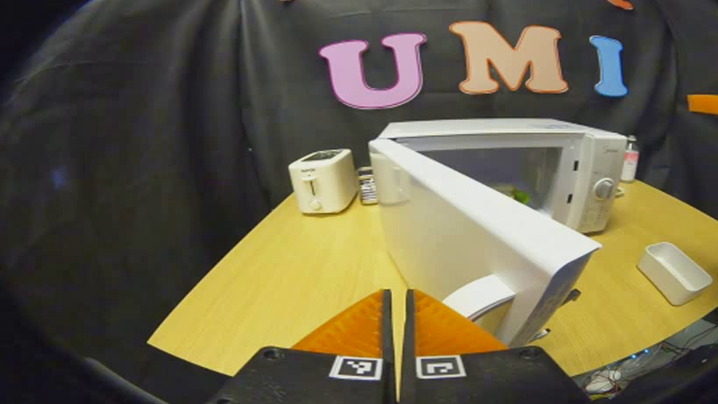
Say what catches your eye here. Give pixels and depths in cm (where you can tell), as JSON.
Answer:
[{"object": "white empty tray", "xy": [673, 272]}, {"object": "white microwave", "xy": [540, 148]}, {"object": "toaster", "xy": [323, 180], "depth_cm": 63.6}, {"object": "small utensil holder", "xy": [366, 185]}, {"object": "wooden table", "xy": [295, 281], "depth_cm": 42.2}, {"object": "handle", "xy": [483, 294], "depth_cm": 12.7}]

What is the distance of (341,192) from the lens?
26.11 inches

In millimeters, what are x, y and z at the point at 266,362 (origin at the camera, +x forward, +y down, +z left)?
(73, 58, 32)

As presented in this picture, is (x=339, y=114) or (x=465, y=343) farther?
(x=339, y=114)

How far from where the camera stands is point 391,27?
664mm

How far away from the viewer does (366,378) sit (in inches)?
2.64

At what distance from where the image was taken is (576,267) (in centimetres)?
9.1

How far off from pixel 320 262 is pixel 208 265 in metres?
0.470

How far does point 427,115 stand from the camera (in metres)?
0.766

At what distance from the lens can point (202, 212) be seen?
0.716m

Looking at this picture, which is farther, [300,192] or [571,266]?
[300,192]

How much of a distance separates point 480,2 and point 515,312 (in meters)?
0.918

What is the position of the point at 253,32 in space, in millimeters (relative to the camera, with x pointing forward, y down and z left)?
(708, -611, 371)

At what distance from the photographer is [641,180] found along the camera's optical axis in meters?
0.583

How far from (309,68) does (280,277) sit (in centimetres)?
67.1

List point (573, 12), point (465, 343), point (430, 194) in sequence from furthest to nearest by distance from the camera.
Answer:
point (573, 12) → point (430, 194) → point (465, 343)

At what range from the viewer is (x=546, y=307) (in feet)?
0.345

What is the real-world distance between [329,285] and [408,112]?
60.2cm
